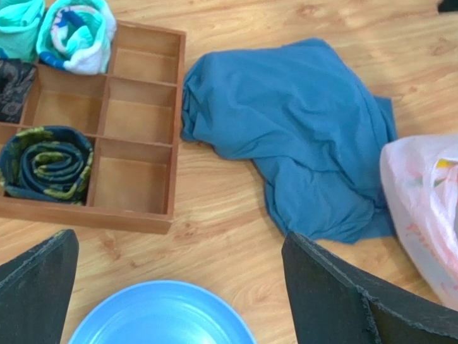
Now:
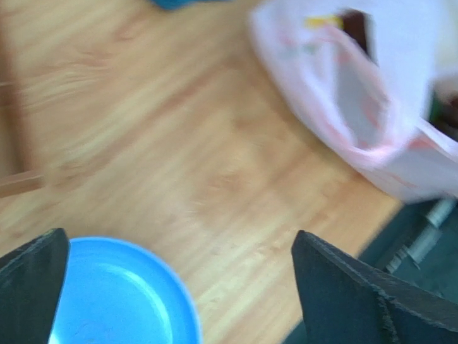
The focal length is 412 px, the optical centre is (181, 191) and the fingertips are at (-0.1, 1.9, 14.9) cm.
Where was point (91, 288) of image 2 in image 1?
[177, 331]
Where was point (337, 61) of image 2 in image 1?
out of view
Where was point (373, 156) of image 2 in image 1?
out of view
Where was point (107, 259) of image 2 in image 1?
[199, 310]
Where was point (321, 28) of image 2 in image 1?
[449, 170]
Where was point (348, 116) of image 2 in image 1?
out of view
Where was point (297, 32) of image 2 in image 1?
[427, 168]
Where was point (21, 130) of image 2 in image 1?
[169, 184]
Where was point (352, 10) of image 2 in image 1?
out of view
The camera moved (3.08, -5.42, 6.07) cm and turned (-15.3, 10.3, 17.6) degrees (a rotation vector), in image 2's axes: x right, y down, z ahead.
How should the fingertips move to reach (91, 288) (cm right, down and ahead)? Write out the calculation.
Match in image 1: (177, 331)
Lens distortion: small
With the camera's turn undone = (177, 331) rotated by (15.3, -10.3, -17.6) degrees = (130, 224)
Parallax in y = 224 - 288 = -64 px
Pixels from centre = 224 - 191 = 33 px
Depth = (focal length * move down - pixels from centre * move ahead) / parallax = (412 * (-5.42) - 33 * 6.07) / (-64) = (-2233.04 - 200.31) / (-64) = -2433.35 / (-64) = 38.0 cm
Right of the camera = (x - centre x) * depth / focal length = (91 - 181) * 38.0 / 412 = -8.3 cm
Down from the camera = (y - centre y) * depth / focal length = (288 - 191) * 38.0 / 412 = 8.9 cm
Offset = (right, down, depth) - fingertips = (-8.3, 8.9, 38.0) - (-0.1, 1.9, 14.9) = (-8.2, 7.0, 23.1) cm
Would the fingertips close on that exact spot? no
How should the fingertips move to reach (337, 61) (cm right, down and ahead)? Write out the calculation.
Match in image 1: out of view, so can't triangulate
Estimated depth: about 30.5 cm
Right of the camera = (x - centre x) * depth / focal length = (337 - 181) * 30.5 / 412 = 11.5 cm
Down from the camera = (y - centre y) * depth / focal length = (61 - 191) * 30.5 / 412 = -9.6 cm
Offset = (right, down, depth) - fingertips = (11.5, -9.6, 30.5) - (-0.1, 1.9, 14.9) = (11.6, -11.5, 15.6) cm
Would the fingertips close on that exact spot? no
